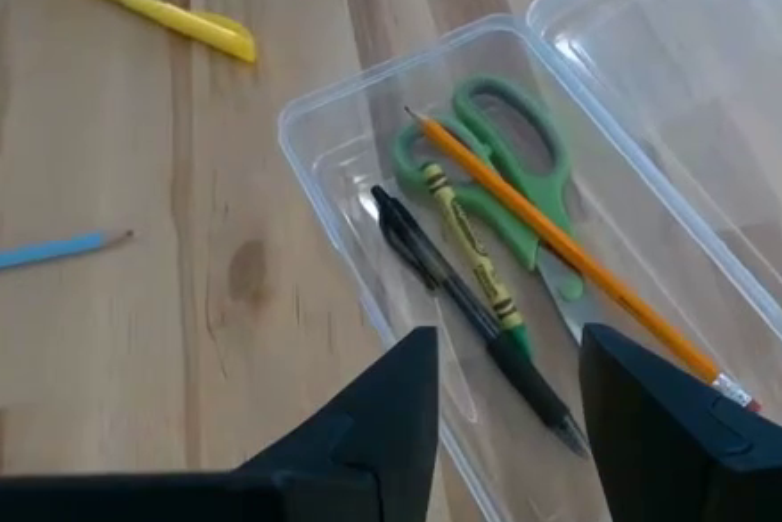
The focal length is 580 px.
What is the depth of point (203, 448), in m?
0.22
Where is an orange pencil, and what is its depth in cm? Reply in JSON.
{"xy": [567, 248], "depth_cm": 24.4}
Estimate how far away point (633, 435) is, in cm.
7.8
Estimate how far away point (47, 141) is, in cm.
28.7
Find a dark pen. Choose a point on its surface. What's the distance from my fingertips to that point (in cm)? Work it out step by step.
Where the fingertips would meet: pixel (507, 351), depth ≈ 10.9 cm
Dark pen: pixel (403, 236), depth ≈ 25.5 cm
Forward = object depth - fingertip depth = 25.5 - 10.9 = 14.6 cm
Right of the fingertips ≈ -3.2 cm
Down from the fingertips ≈ -2.6 cm
Total distance = sqrt(forward^2 + right^2 + down^2) = sqrt(14.6^2 + (-3.2)^2 + (-2.6)^2) = 15.2 cm
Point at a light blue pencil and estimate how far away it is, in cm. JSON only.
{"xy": [63, 248], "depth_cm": 25.8}
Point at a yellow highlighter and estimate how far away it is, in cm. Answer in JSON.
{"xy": [202, 25], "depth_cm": 30.9}
